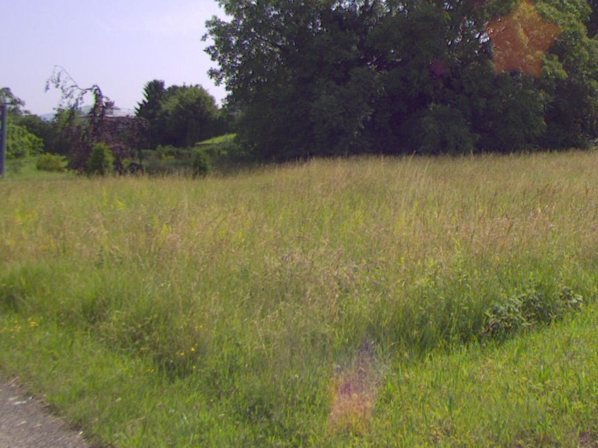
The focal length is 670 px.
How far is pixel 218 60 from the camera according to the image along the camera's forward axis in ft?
153

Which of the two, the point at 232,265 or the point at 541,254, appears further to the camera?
the point at 232,265

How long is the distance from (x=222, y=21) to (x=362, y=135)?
15384mm

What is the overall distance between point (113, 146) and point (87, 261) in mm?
34177

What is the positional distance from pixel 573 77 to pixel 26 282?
1966 inches

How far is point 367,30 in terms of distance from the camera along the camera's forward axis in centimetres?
4213

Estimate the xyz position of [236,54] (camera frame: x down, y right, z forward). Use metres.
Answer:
(-11.35, -4.31, 47.14)

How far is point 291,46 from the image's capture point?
44.8 m

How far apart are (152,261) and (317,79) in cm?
3926

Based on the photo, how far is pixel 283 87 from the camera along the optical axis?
146 feet

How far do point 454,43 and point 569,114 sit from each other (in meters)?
15.6

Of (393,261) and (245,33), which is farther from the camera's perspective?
(245,33)

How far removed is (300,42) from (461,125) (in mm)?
12660

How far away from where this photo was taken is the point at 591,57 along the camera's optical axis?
50.4 m

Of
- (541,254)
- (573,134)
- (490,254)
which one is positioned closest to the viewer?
(541,254)

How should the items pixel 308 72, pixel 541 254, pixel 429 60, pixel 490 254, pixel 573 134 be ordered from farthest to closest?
pixel 573 134
pixel 308 72
pixel 429 60
pixel 490 254
pixel 541 254

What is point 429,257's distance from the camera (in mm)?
6689

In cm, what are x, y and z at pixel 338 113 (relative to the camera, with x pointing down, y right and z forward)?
(-640, 244, 4038)

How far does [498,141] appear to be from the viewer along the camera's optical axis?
41.0m

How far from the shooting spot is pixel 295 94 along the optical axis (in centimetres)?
4474

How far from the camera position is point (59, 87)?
40.3 metres

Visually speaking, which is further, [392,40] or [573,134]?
[573,134]

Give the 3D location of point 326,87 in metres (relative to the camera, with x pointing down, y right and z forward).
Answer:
(-8.35, 1.77, 42.66)
